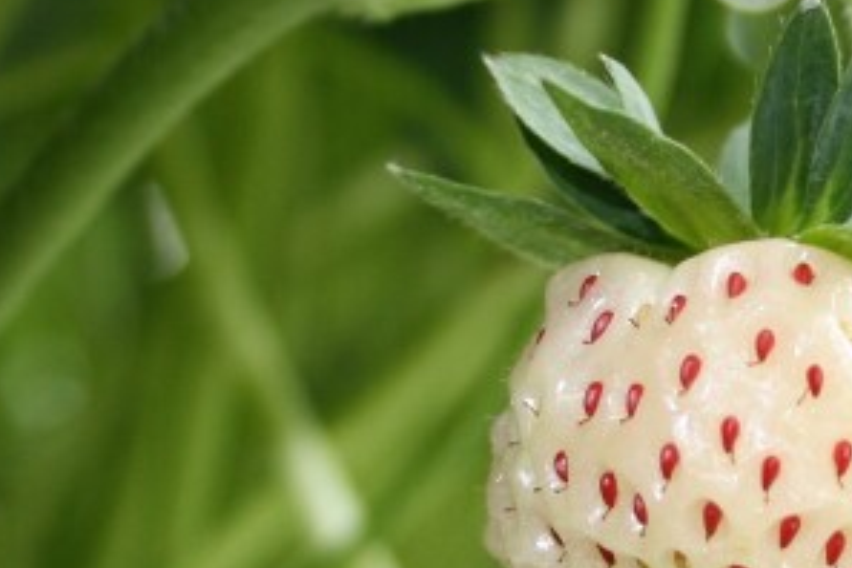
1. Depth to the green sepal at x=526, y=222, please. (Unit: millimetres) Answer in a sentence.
Relative to the camera, the green sepal at x=526, y=222 sits at a depth of 143 millimetres.
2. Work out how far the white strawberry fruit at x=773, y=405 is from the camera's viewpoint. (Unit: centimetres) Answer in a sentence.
From where the picture was taken, the white strawberry fruit at x=773, y=405 is about 13.6 centimetres away.
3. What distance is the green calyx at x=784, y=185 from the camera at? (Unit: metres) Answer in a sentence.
Measured from the camera, the green calyx at x=784, y=185 is 0.142 metres away.
